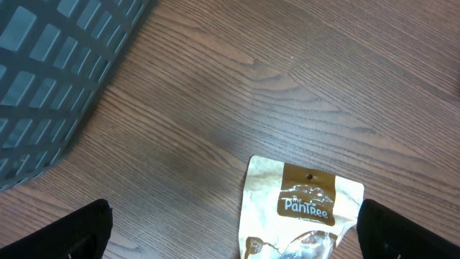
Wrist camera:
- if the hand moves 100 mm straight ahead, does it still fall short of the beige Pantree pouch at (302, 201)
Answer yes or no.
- Yes
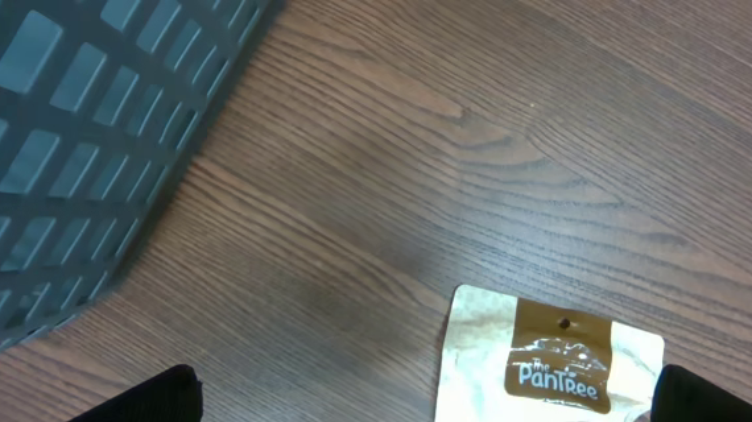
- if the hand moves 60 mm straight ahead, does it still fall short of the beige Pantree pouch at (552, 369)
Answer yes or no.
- Yes
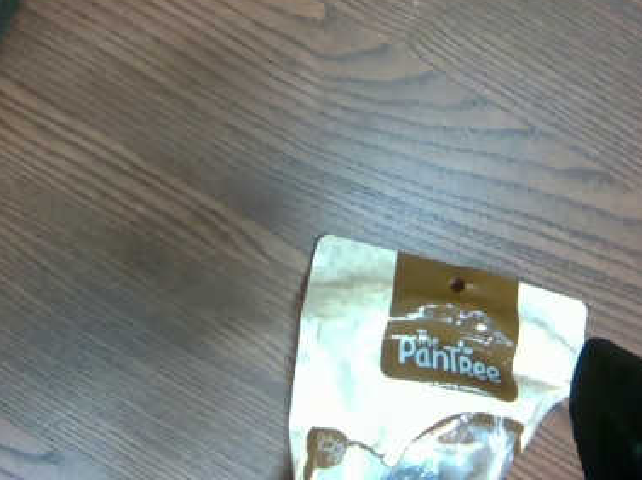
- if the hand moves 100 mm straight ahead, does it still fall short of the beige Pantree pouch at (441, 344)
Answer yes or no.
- Yes
